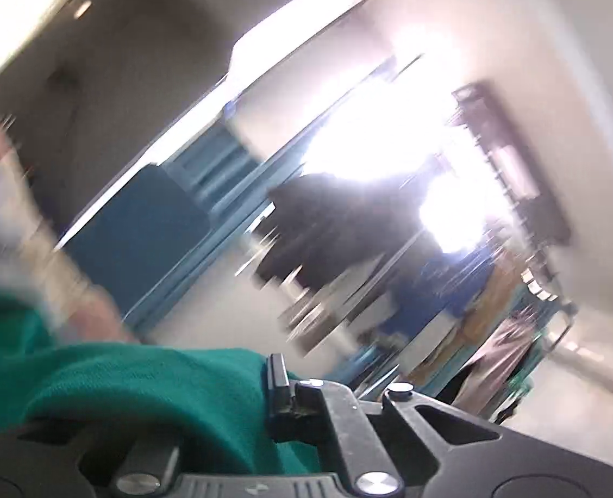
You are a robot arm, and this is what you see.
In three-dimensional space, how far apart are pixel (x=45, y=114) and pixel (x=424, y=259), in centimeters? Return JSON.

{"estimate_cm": 198.2}

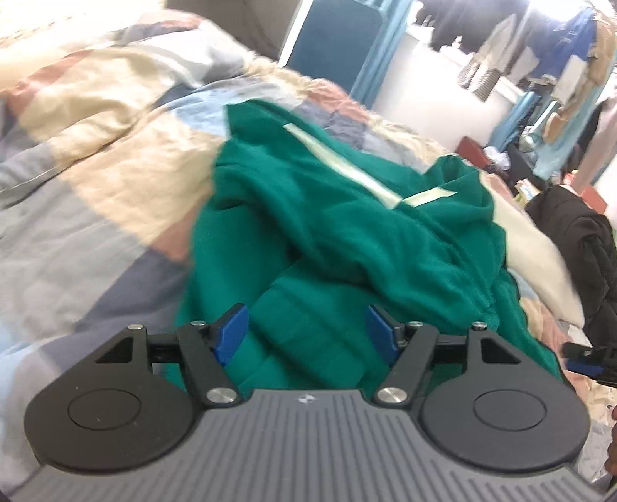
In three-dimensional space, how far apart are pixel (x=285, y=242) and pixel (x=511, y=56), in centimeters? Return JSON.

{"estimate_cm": 190.5}

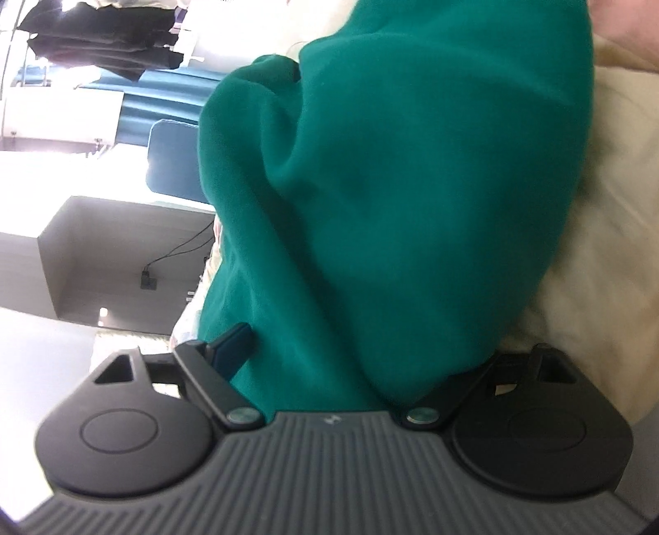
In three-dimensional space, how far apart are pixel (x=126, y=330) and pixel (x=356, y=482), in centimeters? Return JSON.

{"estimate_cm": 156.3}

